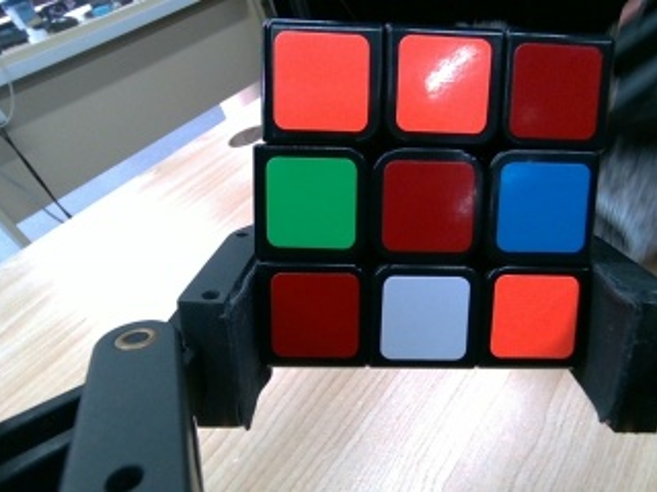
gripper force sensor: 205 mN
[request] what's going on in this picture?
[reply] a black gripper is holding a scrambled puzzle cube above a light wood-look table.
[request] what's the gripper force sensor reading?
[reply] 205 mN
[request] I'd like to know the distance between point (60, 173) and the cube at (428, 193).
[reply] 162 cm
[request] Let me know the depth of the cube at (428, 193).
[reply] 8 cm
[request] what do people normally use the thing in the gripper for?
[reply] solving it as a puzzle
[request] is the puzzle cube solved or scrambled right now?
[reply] scrambled
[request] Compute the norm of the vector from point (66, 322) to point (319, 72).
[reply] 33 cm
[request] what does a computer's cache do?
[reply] it keeps frequently used data close by so it can be accessed faster.
